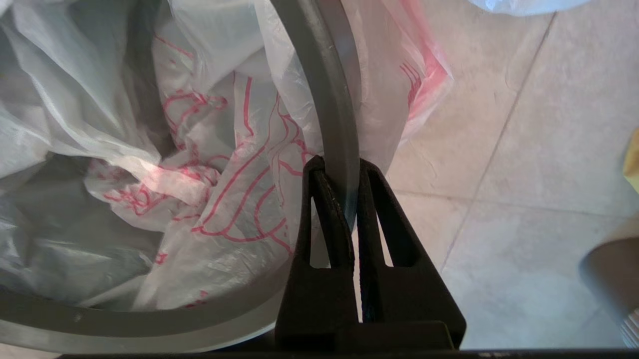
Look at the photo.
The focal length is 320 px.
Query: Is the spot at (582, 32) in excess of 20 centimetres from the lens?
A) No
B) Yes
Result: B)
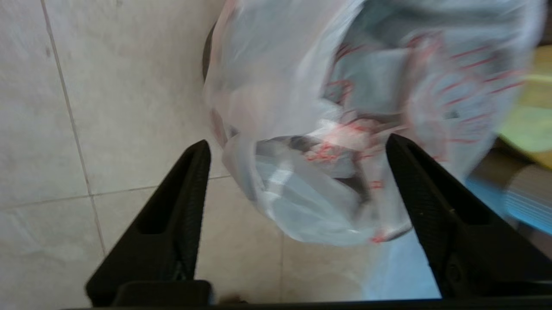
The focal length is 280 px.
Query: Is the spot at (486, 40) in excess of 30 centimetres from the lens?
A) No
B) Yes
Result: A)
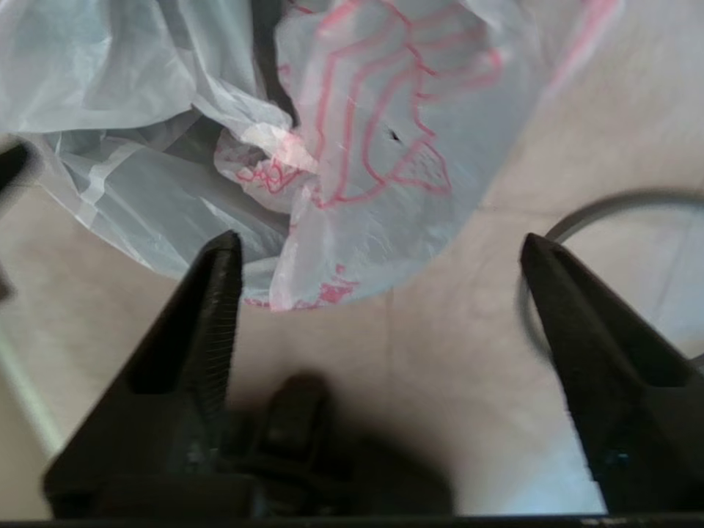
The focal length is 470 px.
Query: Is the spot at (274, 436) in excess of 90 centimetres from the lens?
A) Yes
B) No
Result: B)
